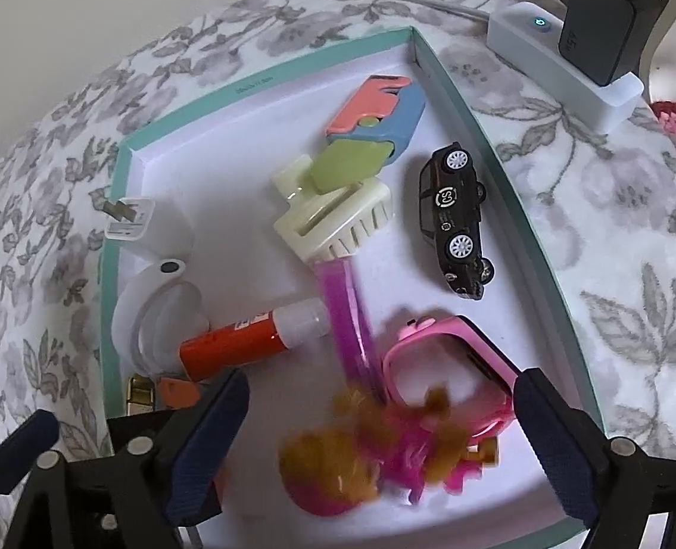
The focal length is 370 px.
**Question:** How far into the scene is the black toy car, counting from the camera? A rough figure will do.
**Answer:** 147 millimetres.

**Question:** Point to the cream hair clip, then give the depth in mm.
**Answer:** 332,218, 161 millimetres

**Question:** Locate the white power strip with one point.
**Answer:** 561,65

